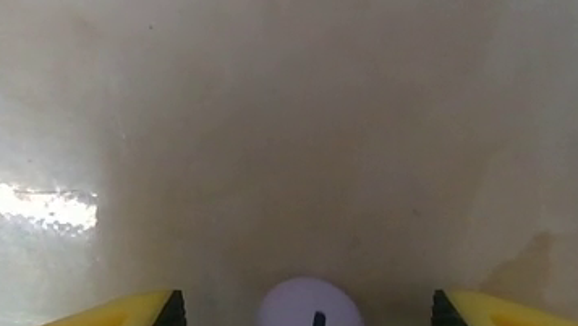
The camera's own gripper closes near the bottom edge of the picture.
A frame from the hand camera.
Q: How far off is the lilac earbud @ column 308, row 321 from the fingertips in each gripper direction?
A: Left by 0.000 m, up by 0.002 m, back by 0.002 m
